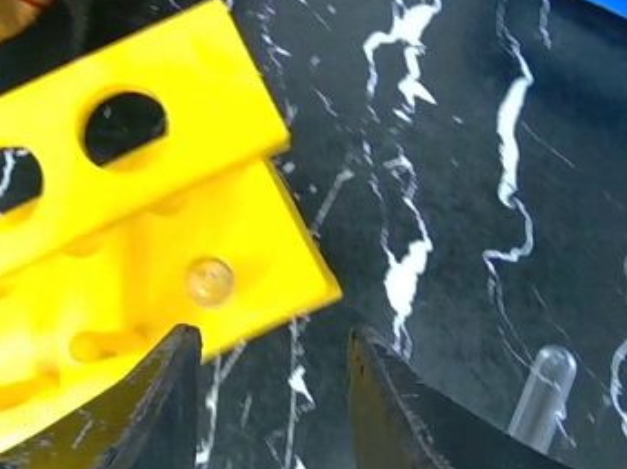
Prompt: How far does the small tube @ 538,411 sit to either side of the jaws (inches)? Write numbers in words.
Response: Four inches to the right.

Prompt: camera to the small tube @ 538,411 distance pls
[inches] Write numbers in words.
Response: Ten inches.

